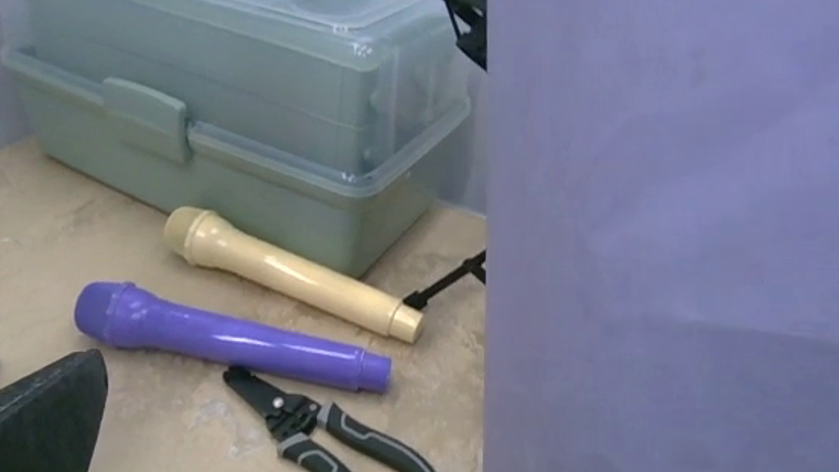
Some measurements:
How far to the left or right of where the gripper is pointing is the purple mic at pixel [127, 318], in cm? Left 13.6 centimeters
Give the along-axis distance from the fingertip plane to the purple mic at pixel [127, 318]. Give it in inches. 8.0 inches
